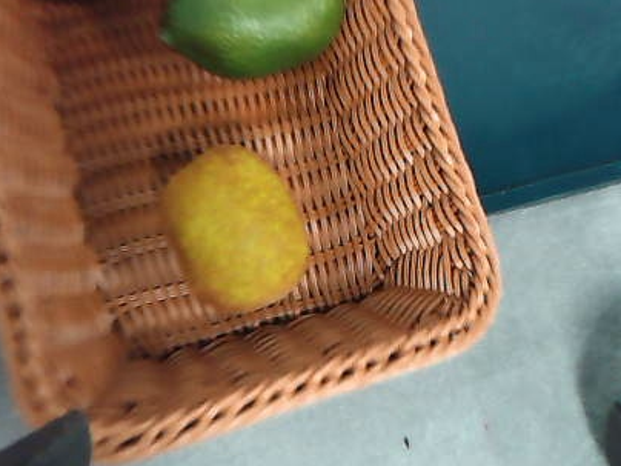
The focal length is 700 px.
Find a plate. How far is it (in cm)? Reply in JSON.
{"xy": [586, 43], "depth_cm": 41.3}
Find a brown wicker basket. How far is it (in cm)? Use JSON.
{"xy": [19, 243], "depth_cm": 25.8}
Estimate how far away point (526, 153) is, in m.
0.387
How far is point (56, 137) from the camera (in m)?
0.308
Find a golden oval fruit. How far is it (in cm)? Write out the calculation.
Pixel: (235, 229)
Opposite edges: (202, 154), (270, 304)
Apparent size = √((270 − 202)² + (304 − 154)²) = 165 px
Real size ≈ 6.8 cm
Depth = focal length × real size / apparent size = 700 × 6.8 / 165 = 28.8 cm
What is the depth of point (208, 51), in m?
0.308
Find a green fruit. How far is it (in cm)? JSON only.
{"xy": [259, 6], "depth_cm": 30.1}
